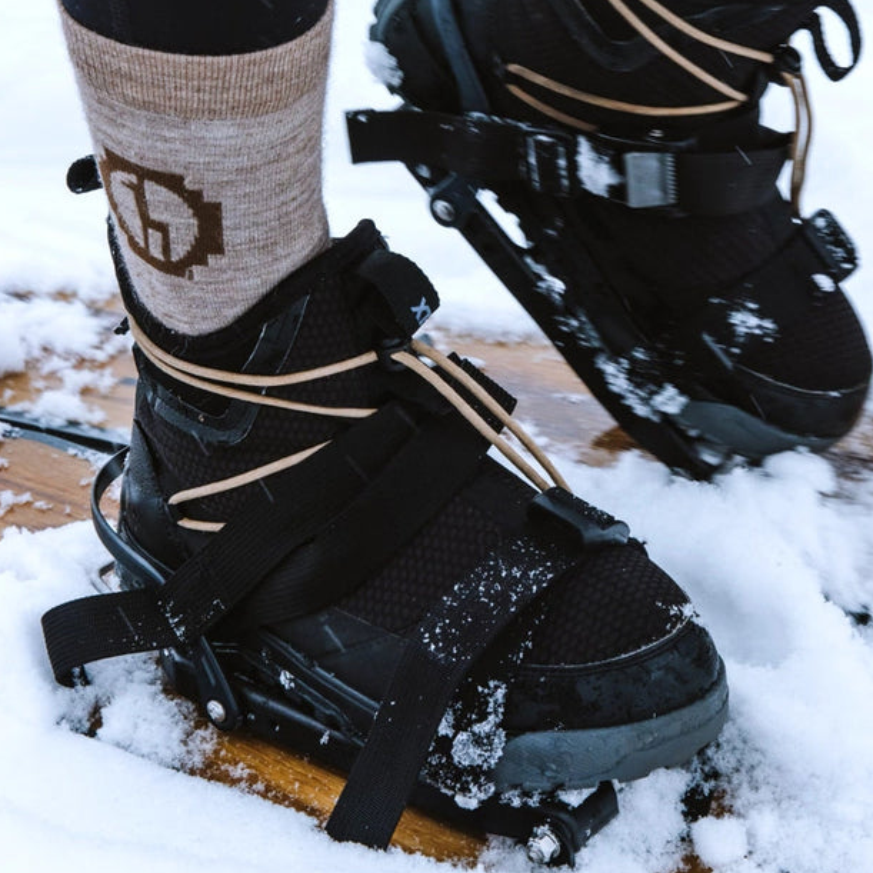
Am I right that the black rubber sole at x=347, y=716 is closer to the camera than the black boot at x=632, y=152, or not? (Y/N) Y
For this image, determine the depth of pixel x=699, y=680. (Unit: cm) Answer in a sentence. In this image, the depth of pixel x=699, y=680 is roughly 67.4 centimetres.
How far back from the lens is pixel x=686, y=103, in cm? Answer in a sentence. The z-distance from the camera to pixel x=686, y=103 is 79.3 centimetres.
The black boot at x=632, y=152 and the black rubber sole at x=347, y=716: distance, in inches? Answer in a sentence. The estimated distance from the black rubber sole at x=347, y=716 to the black boot at x=632, y=152 is 10.7 inches.
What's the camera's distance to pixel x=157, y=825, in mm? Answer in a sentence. The camera sees pixel x=157, y=825 at a depth of 656 millimetres.
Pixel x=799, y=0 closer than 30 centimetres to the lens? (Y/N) N
